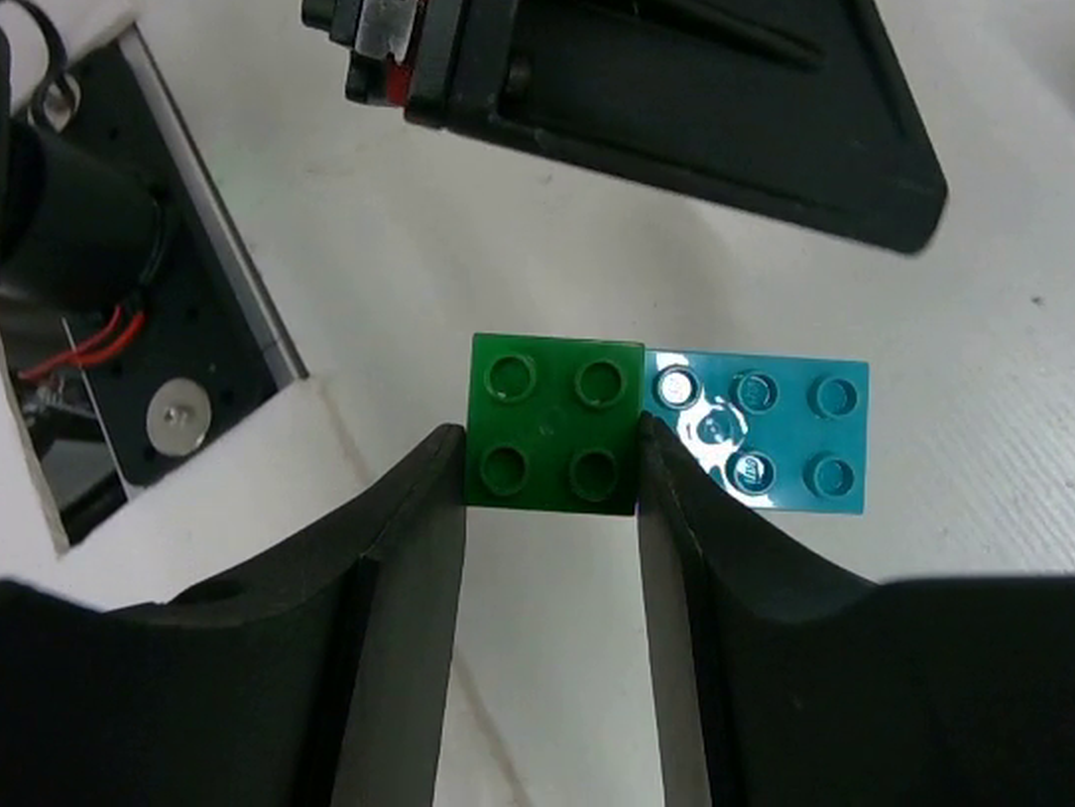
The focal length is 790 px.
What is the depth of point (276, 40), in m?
0.336
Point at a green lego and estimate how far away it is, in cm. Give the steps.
Location: (552, 405)
Endpoints: (548, 510), (559, 340)
Size in pixels = sqrt((559 - 548)**2 + (510 - 340)**2) = 170 px
Real size ~ 3.0 cm
Depth = focal length * real size / size in pixels = 790 * 3.0 / 170 = 13.9 cm
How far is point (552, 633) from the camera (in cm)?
25.2
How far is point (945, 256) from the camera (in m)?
0.241
